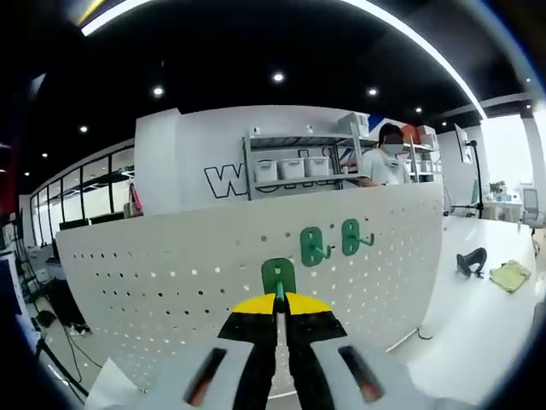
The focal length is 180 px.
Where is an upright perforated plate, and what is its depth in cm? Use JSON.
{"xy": [171, 282], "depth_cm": 16.0}
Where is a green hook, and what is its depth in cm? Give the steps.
Pixel: (278, 276)
Edges: (263, 287), (295, 283)
Size in the image = sqrt((295 - 263)^2 + (287 - 283)^2) = 32 px
True size: about 2.3 cm
Distance = focal length * true size / size in the image = 180 * 2.3 / 32 = 12.9 cm
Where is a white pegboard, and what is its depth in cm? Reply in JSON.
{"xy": [213, 266], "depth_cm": 16.9}
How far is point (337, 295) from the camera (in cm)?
20.4
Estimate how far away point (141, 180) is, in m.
1.982
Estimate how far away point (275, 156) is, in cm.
261.7
